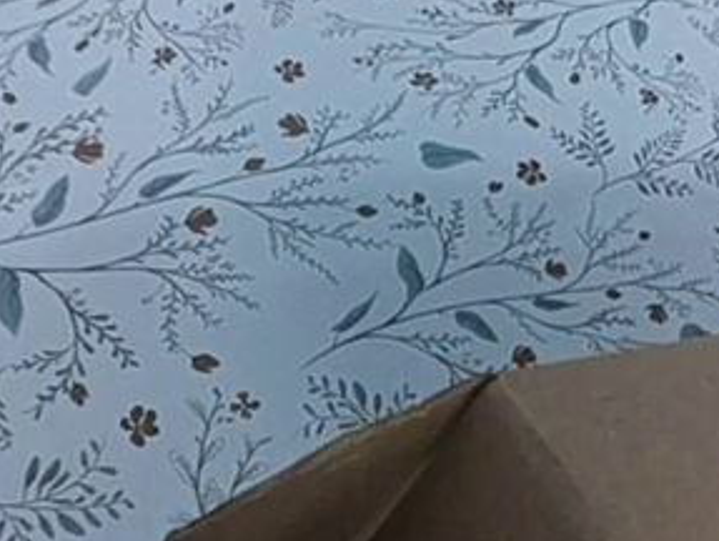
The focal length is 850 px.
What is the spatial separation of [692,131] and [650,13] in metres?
0.106

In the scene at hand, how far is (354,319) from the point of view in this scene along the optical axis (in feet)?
1.266

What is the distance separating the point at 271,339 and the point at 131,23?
8.54 inches

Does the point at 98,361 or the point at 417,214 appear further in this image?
the point at 417,214

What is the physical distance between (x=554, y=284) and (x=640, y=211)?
73 millimetres

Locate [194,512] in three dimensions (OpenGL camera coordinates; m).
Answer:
(-0.069, -0.096, -0.332)

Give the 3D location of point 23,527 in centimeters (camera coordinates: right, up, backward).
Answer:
(-13.9, -10.0, -32.0)

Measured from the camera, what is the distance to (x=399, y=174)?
0.432 meters

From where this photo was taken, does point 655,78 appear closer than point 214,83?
No

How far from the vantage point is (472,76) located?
476 millimetres

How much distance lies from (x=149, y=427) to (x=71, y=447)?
35 millimetres

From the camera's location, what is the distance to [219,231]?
403mm

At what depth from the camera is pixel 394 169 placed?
1.423ft

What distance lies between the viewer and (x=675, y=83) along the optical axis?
0.499m

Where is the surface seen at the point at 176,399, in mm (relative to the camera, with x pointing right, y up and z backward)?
(-79, -53, -356)

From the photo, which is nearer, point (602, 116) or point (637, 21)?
point (602, 116)

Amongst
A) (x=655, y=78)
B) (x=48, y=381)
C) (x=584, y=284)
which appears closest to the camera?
(x=48, y=381)

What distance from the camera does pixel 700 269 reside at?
42.3 cm

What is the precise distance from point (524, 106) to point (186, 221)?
198mm

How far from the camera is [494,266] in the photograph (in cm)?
41.0

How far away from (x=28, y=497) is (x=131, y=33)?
0.861 ft

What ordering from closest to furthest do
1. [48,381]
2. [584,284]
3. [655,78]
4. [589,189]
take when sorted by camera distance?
[48,381] < [584,284] < [589,189] < [655,78]

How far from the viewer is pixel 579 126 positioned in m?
0.467
